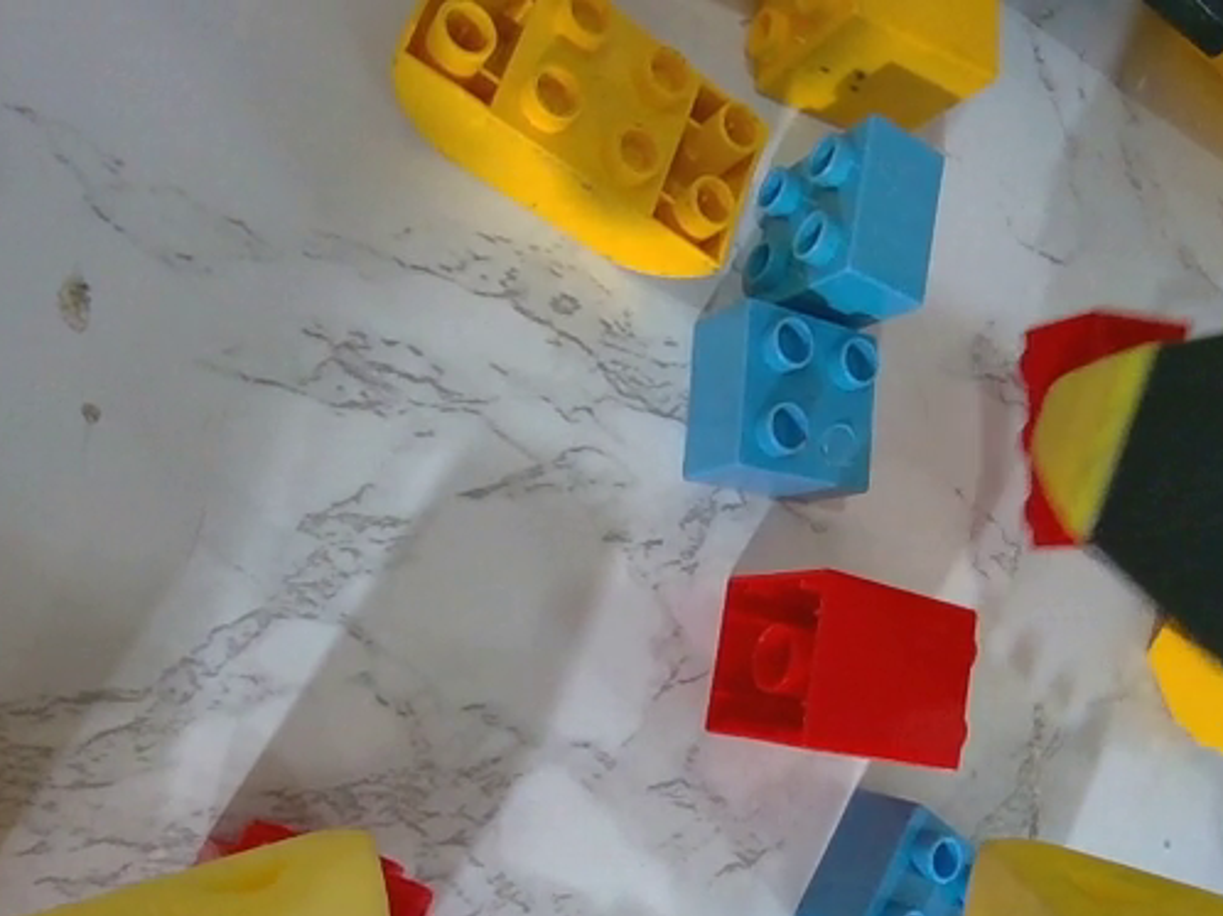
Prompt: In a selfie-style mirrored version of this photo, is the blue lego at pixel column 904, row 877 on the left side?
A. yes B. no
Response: A.

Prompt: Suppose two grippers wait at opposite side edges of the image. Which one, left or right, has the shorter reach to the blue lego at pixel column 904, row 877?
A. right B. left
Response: A.

